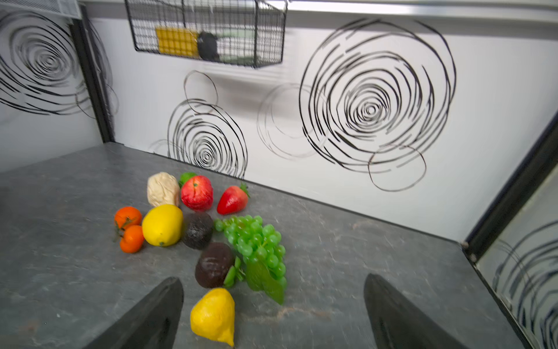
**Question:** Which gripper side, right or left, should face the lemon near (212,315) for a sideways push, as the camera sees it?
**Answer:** left

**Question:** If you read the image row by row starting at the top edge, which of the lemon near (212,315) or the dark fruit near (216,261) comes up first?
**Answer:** the dark fruit

